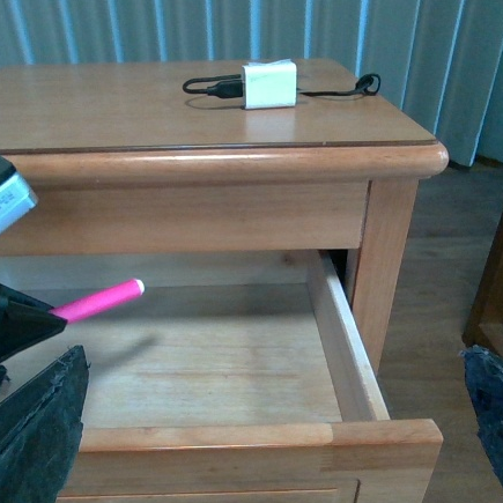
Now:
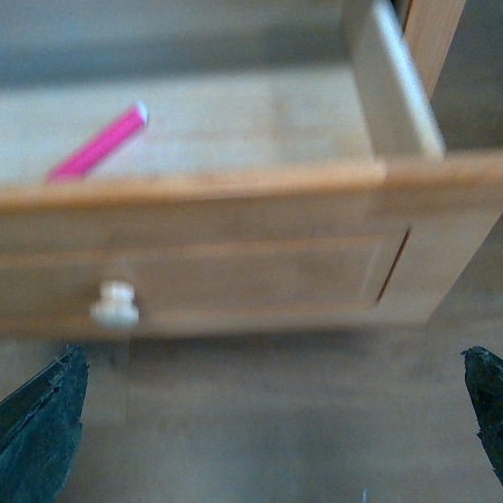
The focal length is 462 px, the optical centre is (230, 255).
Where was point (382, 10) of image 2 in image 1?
[334, 287]
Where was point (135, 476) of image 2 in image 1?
out of view
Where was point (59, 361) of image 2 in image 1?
on the gripper
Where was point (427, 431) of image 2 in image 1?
out of view
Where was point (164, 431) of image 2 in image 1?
out of view
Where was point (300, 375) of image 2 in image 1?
out of view
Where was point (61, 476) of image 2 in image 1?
on the gripper
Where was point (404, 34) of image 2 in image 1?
[352, 303]
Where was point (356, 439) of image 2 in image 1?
out of view
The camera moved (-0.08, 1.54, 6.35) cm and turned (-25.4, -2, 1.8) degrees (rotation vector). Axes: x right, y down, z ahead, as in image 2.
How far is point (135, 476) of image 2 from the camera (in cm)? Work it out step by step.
In image 1: out of view, so can't triangulate
Estimated depth ~ 52.8 cm
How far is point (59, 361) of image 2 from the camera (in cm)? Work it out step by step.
In image 1: it moves with the camera, so can't triangulate
Estimated depth ~ 9.1 cm
